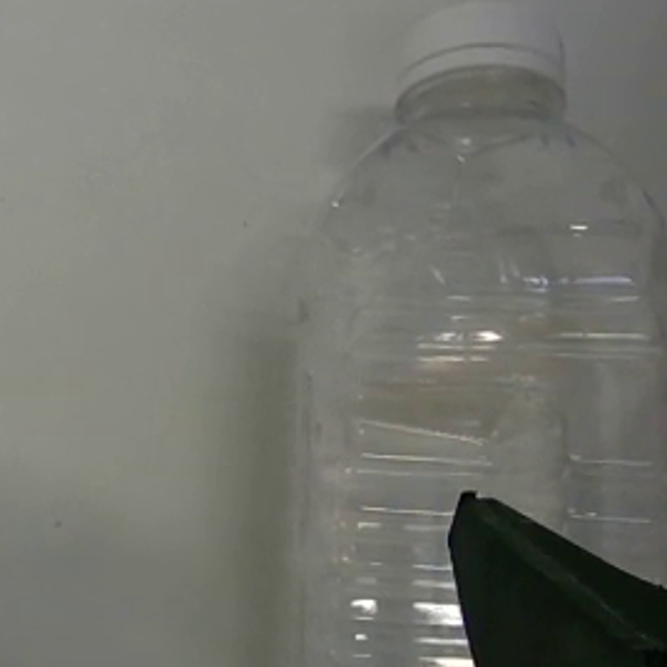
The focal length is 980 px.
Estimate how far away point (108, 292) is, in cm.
27.9
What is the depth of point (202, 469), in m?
0.265
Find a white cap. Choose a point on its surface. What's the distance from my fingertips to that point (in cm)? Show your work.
Where the fingertips would meet: pixel (169, 518), depth ≈ 14.9 cm
White cap: pixel (479, 33), depth ≈ 21.9 cm
Ahead = object depth - fingertip depth = 21.9 - 14.9 = 7.0 cm
Right of the fingertips ≈ 6.7 cm
Down from the fingertips ≈ -10.0 cm
Straight-line distance = √(ahead² + right² + down²) = √(7.0² + 6.7² + (-10.0)²) = 13.9 cm
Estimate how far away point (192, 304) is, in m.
0.275
